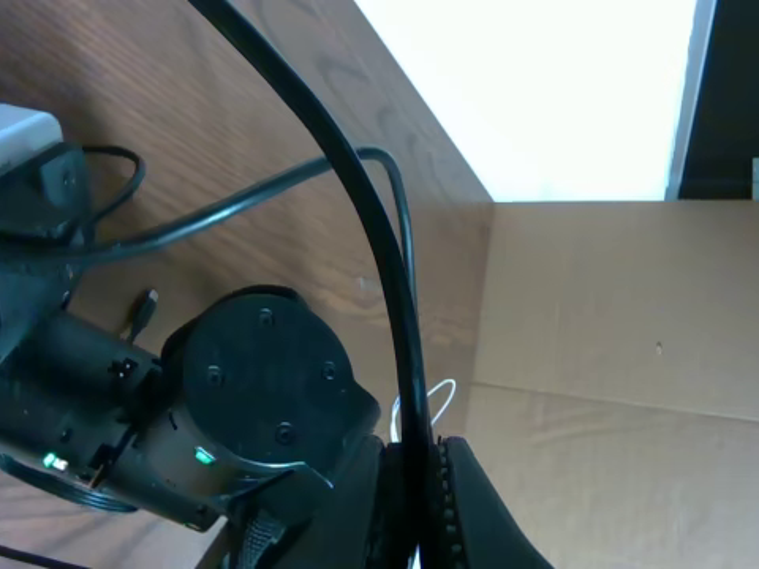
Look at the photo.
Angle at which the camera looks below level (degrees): 28 degrees
